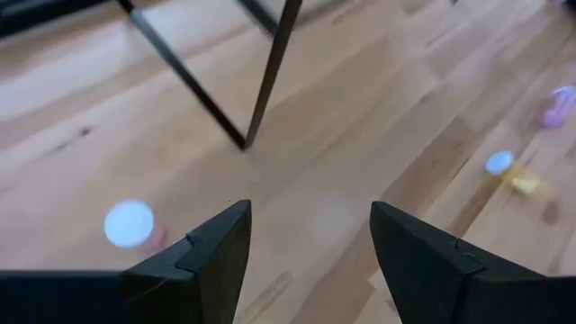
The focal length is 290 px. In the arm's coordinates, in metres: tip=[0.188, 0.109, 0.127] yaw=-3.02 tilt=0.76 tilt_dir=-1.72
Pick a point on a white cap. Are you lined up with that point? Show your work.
White cap: at (129, 221)
Where the gripper would land if lowered vertically: (257, 253)
Gap right in the image: about -0.086 m
Gap up in the image: about 0.008 m
Image right, in the arm's axes = (cos(yaw), sin(yaw)) = (cos(-3.02), sin(-3.02)) = (-0.993, -0.121)
Image up, in the arm's axes = (-sin(yaw), cos(yaw)) = (0.121, -0.993)
Move = gap right * image right + gap up * image up = -0.086 * (-0.993, -0.121) + 0.008 * (0.121, -0.993) = (0.086, 0.002) m
Target = tip + move = (0.188, 0.109) + (0.086, 0.002) = (0.274, 0.111) m
Length of the move = sqrt(0.086^2 + 0.002^2) = 0.086 m
Lined up (within 0.02 m)? 0.086 >= 0.02, so no
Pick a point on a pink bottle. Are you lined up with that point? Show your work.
Pink bottle: at (554, 117)
Where the gripper would land if lowered vertically: (257, 253)
Gap right in the image: about 0.379 m
Gap up in the image: about 0.173 m
Image right, in the arm's axes = (cos(yaw), sin(yaw)) = (cos(-3.02), sin(-3.02)) = (-0.993, -0.121)
Image up, in the arm's axes = (-sin(yaw), cos(yaw)) = (0.121, -0.993)
Move = gap right * image right + gap up * image up = 0.379 * (-0.993, -0.121) + 0.173 * (0.121, -0.993) = (-0.355, -0.218) m
Target = tip + move = (0.188, 0.109) + (-0.355, -0.218) = (-0.167, -0.109) m
Length of the move = sqrt((-0.355)^2 + (-0.218)^2) = 0.417 m
Lined up (within 0.02 m)? 0.417 >= 0.02, so no
